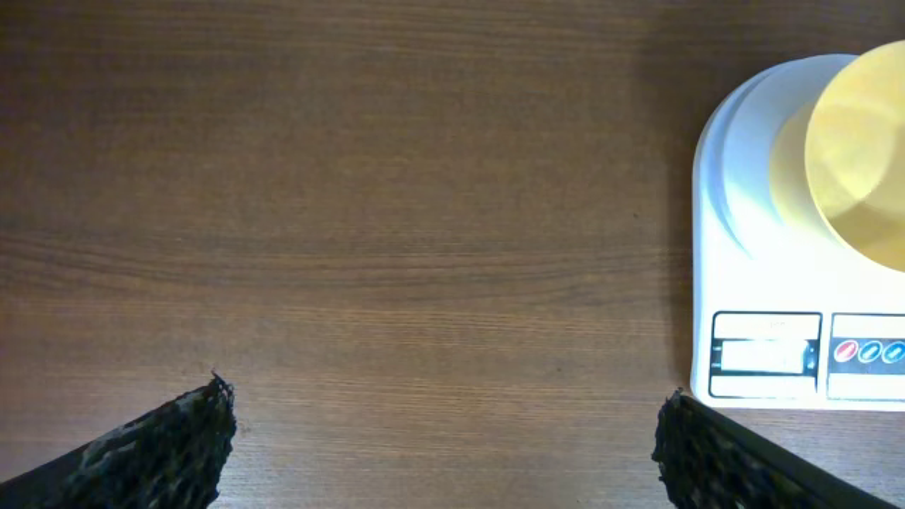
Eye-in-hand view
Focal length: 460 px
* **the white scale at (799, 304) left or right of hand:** Right.
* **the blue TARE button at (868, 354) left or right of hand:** Right.
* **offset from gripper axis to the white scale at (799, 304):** 22 cm right, 8 cm down.
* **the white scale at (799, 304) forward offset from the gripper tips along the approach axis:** 17 cm.
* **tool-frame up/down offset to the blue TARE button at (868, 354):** 11 cm down.
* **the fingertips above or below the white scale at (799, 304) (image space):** Below.
